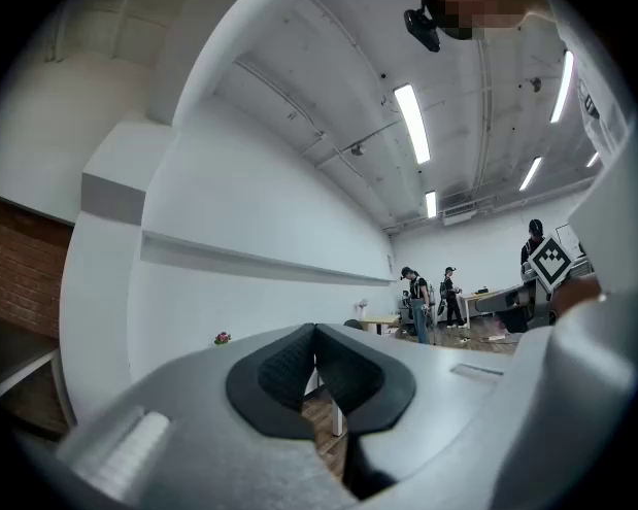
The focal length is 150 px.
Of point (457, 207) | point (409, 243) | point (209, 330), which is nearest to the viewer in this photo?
point (209, 330)

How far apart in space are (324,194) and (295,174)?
594 mm

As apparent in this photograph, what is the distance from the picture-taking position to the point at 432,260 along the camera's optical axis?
4411mm

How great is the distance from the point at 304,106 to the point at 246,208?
1.542 m

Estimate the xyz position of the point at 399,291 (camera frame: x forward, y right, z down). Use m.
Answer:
(4.757, 2.637, 1.199)

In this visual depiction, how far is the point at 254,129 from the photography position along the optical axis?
54.26 inches

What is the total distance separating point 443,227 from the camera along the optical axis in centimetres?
434.7

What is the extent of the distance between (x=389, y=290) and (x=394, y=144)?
141.83 inches

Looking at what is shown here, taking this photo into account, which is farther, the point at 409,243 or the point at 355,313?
the point at 409,243

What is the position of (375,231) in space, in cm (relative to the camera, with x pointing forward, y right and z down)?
(396.4, 150.4, -62.2)

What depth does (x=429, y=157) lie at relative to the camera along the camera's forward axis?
1.789 meters

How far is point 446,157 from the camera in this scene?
2.279m

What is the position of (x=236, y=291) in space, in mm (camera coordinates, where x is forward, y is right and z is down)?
(1134, -652, 292)

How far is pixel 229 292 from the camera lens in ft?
3.559

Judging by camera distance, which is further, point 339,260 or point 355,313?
point 355,313

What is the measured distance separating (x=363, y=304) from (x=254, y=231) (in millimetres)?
2056

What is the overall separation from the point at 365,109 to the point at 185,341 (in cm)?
296.2

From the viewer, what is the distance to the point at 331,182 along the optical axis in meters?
2.549

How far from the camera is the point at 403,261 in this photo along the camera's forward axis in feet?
16.220

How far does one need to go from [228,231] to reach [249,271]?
0.401 meters

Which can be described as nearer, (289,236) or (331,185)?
(289,236)

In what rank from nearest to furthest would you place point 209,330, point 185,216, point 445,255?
point 185,216 → point 209,330 → point 445,255

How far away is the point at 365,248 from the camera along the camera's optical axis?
3058 millimetres
